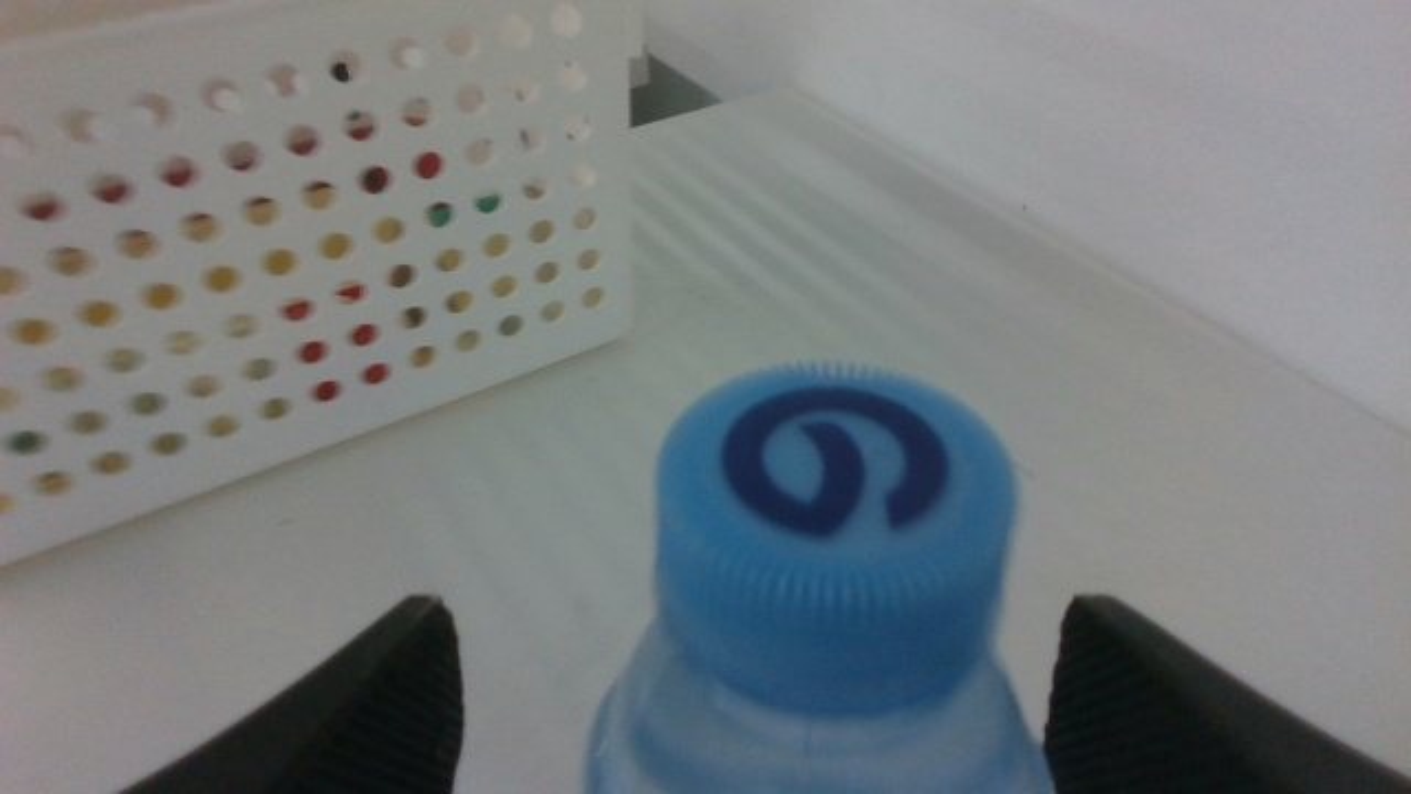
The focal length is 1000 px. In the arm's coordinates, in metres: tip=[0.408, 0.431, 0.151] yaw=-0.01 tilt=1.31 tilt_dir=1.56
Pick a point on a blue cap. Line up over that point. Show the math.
Blue cap: at (836, 519)
Going straight down, the gripper lands: below the picture
Gap right in the picture ≈ 0.032 m
Gap up in the picture ≈ 0.148 m
Picture right, in the arm's axes = (cos(yaw), sin(yaw)) = (cos(-0.01), sin(-0.01)) = (1.000, -0.010)
Picture up, in the arm's axes = (-sin(yaw), cos(yaw)) = (0.010, 1.000)
Move = gap right × picture right + gap up × picture up = 0.032 × (1.000, -0.010) + 0.148 × (0.010, 1.000) = (0.033, 0.148) m
Target = tip + move = (0.408, 0.431) + (0.033, 0.148) = (0.441, 0.579) m
Distance to move = √(0.033² + 0.148²) = 0.152 m
Lined up before the move (within 0.02 m)? 0.152 ≥ 0.02, so no
